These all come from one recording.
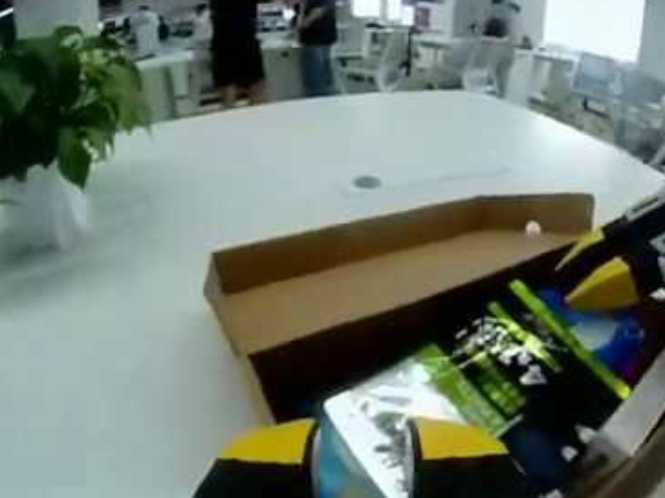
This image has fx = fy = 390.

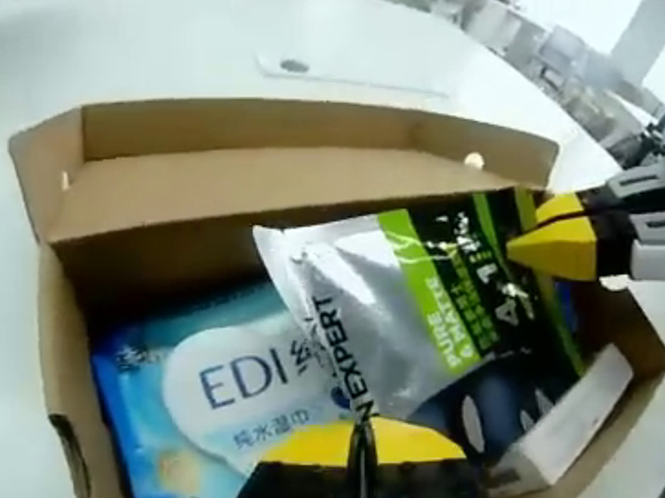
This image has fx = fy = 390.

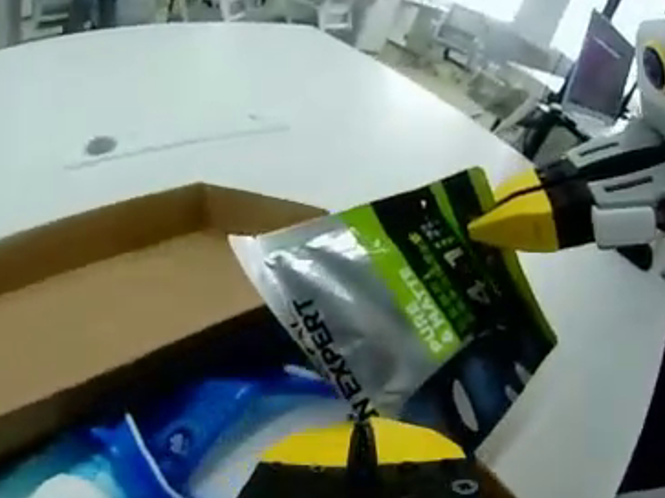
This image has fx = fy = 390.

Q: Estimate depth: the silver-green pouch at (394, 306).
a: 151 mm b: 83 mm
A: a
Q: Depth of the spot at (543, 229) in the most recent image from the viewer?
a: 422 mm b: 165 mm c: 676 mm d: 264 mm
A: b
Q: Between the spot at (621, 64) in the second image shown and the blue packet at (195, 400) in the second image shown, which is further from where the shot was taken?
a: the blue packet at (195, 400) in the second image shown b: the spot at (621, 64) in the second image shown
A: b
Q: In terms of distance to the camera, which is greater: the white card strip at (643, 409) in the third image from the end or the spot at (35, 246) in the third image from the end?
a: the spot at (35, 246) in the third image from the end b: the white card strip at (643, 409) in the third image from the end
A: a
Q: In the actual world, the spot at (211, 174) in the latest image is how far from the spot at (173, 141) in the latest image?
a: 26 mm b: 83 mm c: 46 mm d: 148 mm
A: b
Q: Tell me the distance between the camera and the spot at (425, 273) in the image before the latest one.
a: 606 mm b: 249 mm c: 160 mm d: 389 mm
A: c
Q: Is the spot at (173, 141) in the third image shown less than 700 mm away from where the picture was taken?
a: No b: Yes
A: b
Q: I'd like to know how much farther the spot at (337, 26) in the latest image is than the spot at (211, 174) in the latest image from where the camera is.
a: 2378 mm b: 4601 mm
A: a
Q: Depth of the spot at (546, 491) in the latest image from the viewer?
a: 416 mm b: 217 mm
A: b
